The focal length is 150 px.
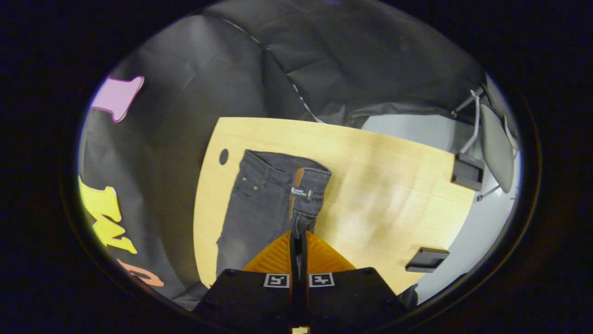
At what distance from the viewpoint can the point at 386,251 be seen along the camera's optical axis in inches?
7.19

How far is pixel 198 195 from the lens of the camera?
0.493m

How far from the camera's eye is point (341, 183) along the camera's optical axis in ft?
0.802

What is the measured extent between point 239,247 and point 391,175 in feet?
1.333

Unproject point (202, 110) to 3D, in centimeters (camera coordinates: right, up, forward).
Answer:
(-33.1, 23.7, 40.0)

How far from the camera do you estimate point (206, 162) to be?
1.574 ft

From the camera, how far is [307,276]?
6.5 cm

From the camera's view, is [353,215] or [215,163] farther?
[215,163]

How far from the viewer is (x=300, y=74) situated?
57.6cm

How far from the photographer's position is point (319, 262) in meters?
0.083

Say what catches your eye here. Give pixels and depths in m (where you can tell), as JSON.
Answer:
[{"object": "wooden table", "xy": [394, 185], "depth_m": 0.199}, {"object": "grey chair", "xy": [495, 144]}]

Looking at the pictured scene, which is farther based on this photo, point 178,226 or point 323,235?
point 178,226

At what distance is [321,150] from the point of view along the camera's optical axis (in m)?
0.271

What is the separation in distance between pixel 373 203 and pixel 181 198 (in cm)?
60.8

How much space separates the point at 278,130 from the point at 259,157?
0.276 feet

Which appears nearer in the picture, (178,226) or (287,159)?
(287,159)

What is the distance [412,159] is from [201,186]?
636mm

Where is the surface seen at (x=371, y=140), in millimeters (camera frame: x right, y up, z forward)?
(127, 59, 228)
